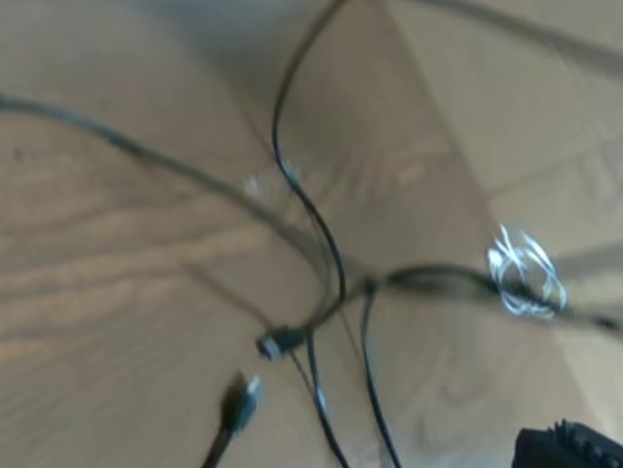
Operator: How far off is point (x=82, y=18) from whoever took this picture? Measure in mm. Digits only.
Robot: 385
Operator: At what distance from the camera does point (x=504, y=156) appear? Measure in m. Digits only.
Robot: 0.895
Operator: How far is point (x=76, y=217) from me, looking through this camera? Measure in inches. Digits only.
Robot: 12.5
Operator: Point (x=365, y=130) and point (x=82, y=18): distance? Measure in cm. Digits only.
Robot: 36.1
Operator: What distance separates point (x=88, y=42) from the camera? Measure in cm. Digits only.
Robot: 38.0
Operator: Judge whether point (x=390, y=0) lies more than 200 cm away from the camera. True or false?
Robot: False
